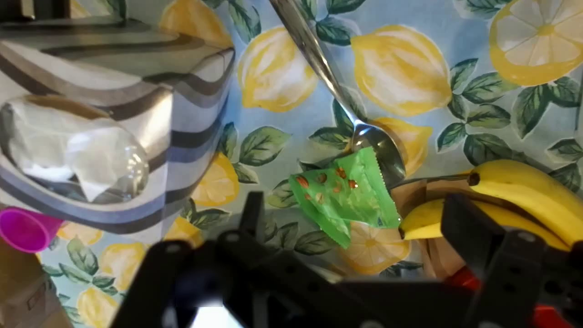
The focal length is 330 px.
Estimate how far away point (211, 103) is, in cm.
24.7
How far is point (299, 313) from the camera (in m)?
0.079
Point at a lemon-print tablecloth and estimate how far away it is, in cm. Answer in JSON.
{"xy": [298, 129], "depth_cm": 31.1}
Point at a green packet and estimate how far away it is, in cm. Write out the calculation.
Location: (345, 192)
Opposite edges: (308, 216), (385, 185)
Size in pixels = sqrt((385 - 308)^2 + (216 - 185)^2) = 83 px
True size: about 7.5 cm
Depth = focal length * true size / size in pixels = 330 * 7.5 / 83 = 29.8 cm
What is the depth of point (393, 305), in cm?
8.7
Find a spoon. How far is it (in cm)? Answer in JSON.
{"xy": [325, 72], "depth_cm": 28.2}
